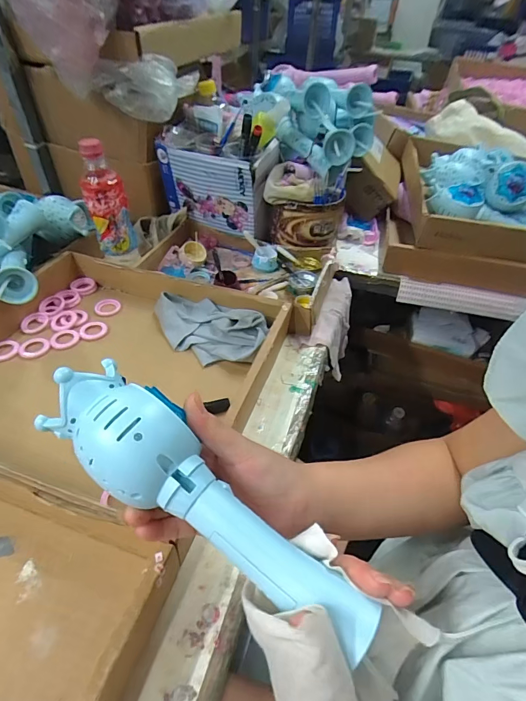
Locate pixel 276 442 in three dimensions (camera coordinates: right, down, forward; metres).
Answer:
(0.015, 0.105, 0.434)

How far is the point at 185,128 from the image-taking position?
2.175 ft

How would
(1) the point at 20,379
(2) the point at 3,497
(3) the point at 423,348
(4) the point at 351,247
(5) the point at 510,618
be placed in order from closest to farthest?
(5) the point at 510,618 < (2) the point at 3,497 < (1) the point at 20,379 < (4) the point at 351,247 < (3) the point at 423,348

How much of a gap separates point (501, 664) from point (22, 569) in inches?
13.81

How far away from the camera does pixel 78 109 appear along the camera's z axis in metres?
0.614

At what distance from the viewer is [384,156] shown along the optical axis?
849 mm

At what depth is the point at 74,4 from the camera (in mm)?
479

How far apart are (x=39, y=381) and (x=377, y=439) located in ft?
2.683

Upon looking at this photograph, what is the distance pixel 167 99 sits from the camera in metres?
0.567

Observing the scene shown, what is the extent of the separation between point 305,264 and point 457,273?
26.7cm

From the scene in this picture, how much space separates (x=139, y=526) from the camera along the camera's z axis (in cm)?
24.5

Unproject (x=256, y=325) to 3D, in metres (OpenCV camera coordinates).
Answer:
(-0.009, -0.034, 0.514)

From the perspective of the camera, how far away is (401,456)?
1.178ft

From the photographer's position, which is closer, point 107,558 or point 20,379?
point 107,558

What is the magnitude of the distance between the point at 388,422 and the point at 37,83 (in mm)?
1017

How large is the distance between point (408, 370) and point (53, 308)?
73.9cm

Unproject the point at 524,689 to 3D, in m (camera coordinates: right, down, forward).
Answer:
(0.131, 0.170, 0.191)

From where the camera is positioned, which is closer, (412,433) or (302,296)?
(302,296)

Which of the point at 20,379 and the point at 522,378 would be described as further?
the point at 20,379

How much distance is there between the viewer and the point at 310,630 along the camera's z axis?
0.580ft

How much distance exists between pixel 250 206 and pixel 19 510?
535mm

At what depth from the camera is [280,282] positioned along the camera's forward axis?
652 mm

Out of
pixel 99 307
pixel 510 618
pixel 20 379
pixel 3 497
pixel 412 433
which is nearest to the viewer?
pixel 510 618
